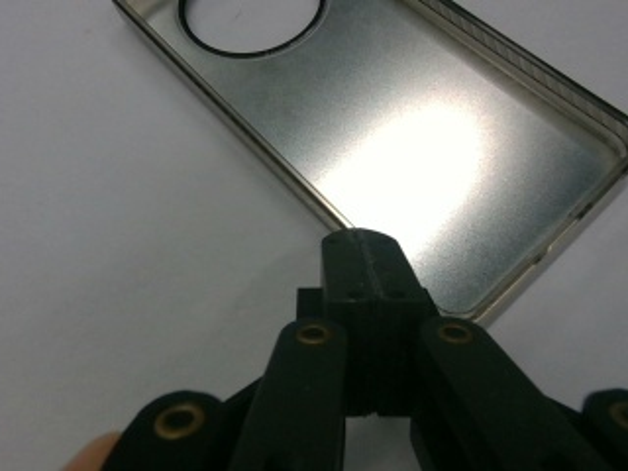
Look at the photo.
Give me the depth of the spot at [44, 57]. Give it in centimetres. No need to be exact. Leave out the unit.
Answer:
16
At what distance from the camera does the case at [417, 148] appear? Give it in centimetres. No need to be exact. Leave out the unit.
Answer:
13
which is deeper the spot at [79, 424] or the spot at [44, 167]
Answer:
spot at [44, 167]
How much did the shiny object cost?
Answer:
I can't tell its price from the photo.
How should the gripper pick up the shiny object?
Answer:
Grip it gently by its raised edge, avoiding scraping the flat inner surface.
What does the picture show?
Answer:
A black gripper is in front of a shallow, shiny silver-grey object that looks like a phone case with a round cutout, lying on a plain pale surface, with what looks like a fingertip at the bottom left.
